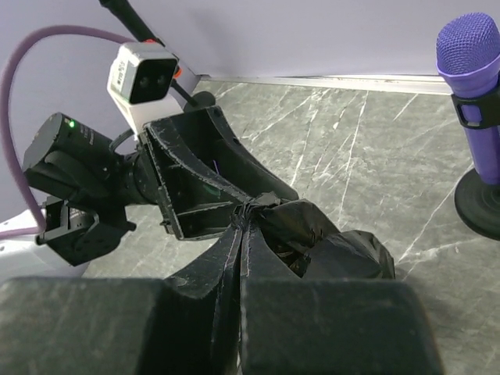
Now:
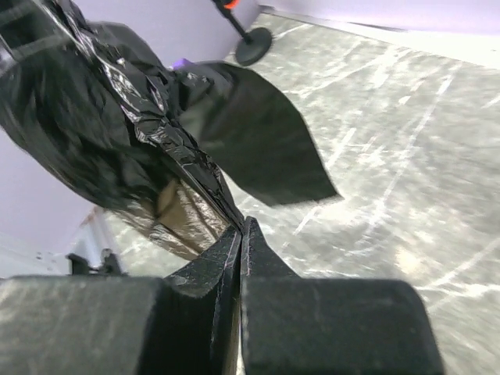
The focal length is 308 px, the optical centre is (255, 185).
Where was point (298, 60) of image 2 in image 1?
[241, 112]
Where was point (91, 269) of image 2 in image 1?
hidden
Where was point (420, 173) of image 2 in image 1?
[364, 177]
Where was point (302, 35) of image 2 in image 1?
[240, 92]
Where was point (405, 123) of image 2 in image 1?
[342, 142]
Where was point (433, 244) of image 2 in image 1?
[390, 227]
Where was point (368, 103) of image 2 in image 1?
[308, 133]
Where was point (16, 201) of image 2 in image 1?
out of view
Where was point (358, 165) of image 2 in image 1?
[314, 182]
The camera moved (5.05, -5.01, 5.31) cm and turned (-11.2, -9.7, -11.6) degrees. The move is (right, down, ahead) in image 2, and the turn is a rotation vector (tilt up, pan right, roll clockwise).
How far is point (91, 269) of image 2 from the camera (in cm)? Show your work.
Same point in image 1: hidden, so can't triangulate
Depth by eye ≈ 65.9 cm
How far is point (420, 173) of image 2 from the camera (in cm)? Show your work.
Same point in image 1: (364, 177)
Lens distortion: small
Without the rotation = (364, 177) rotated by (11.2, 9.7, 11.6) degrees = (435, 143)
Disparity in y = 143 − 173 = -30 px
Pixels from centre = 143 − 185 = -42 px
Depth = (focal length × move down − pixels from centre × move ahead) / disparity = (308 × (-5.01) − (-42) × 5.31) / (-30) = (-1543.08 − (-223.02)) / (-30) = -1320.06 / (-30) = 44.0 cm
